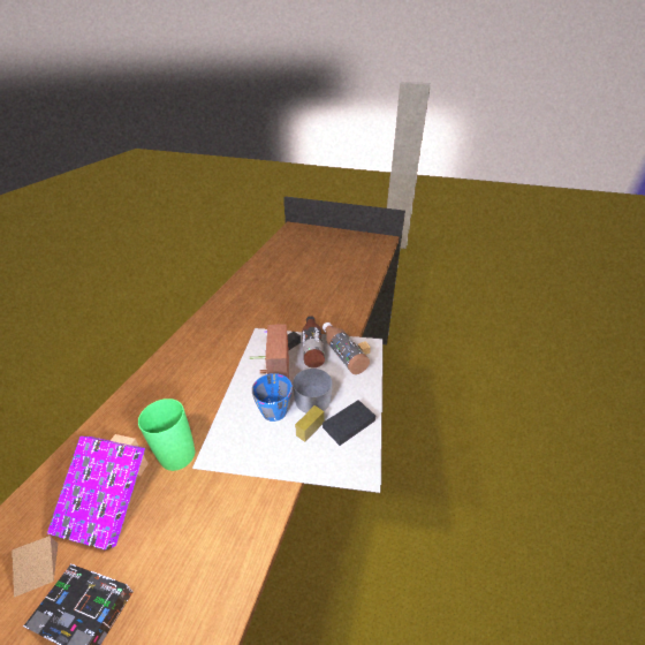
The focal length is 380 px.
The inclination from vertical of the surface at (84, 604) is 75 degrees.
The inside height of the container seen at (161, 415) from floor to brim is 145 mm.
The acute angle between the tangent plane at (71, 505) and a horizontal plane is 36 degrees.
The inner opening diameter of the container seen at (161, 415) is 88 mm.
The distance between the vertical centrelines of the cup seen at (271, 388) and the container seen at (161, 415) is 250 mm.
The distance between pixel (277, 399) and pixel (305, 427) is 148 mm.
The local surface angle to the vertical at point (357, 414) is 90 degrees.
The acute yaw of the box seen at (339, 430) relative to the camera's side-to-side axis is 38 degrees.
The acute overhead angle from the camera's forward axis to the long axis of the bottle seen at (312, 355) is 5 degrees.
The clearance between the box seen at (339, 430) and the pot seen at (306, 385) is 38 mm.
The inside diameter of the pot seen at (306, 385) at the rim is 99 mm.
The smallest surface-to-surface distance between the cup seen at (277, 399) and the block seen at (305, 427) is 49 mm.
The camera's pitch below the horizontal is 38 degrees.
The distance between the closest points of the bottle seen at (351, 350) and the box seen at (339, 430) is 103 mm.
